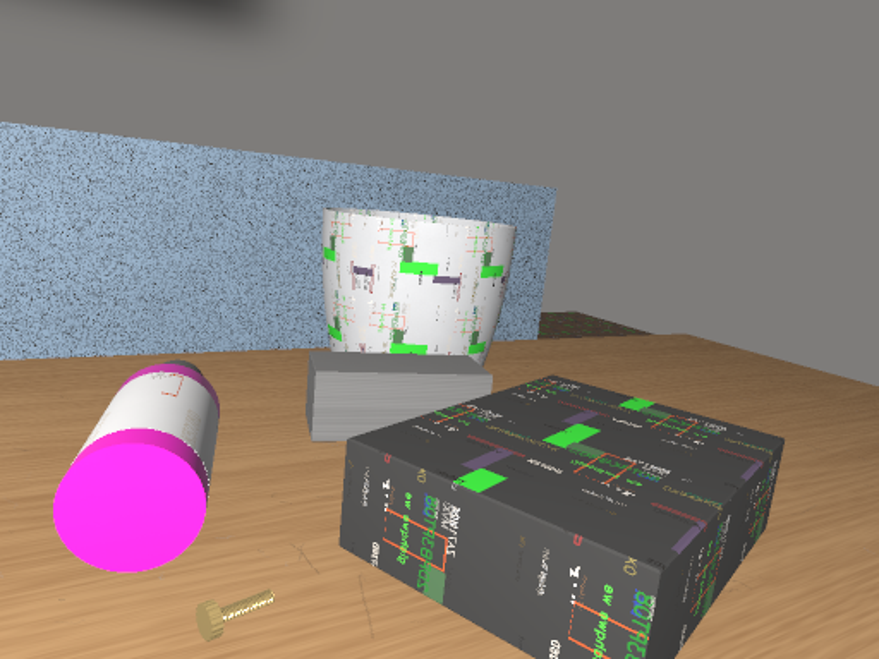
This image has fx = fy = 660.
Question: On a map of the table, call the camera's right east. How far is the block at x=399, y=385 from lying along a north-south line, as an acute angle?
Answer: ~74°.

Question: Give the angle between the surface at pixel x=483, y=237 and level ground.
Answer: ~89°.

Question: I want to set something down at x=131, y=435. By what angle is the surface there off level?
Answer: ~4°.

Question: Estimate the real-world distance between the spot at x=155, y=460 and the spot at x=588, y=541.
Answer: ~153 mm.

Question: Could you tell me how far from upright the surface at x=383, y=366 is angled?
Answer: ~89°.

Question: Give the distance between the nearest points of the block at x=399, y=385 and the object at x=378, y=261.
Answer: ~20 mm.

